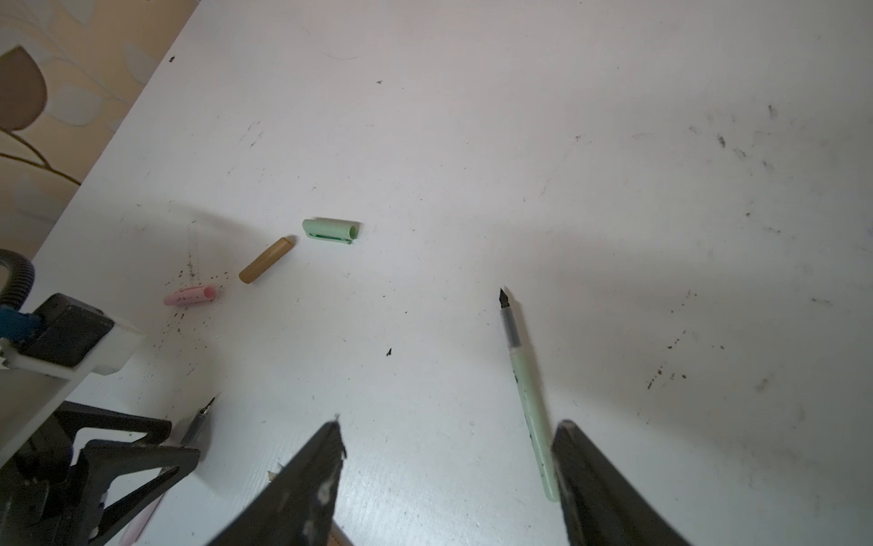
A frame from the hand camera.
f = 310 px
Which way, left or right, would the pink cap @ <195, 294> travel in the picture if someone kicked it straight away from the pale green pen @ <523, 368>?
Left.

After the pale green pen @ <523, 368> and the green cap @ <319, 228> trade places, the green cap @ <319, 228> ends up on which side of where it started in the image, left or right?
Right.

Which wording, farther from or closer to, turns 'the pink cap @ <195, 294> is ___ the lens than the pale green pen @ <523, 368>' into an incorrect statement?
Closer to.

